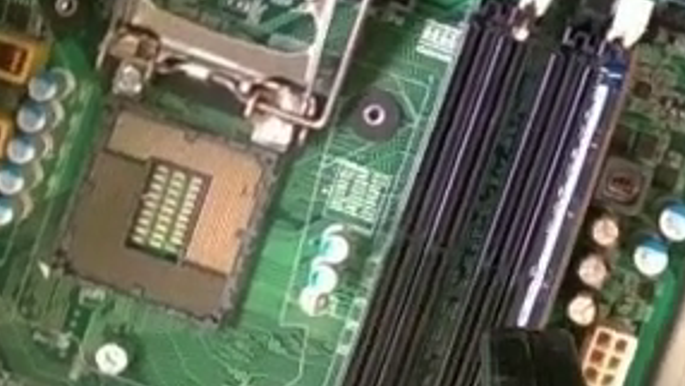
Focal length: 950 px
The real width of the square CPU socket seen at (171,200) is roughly 4.0 cm.
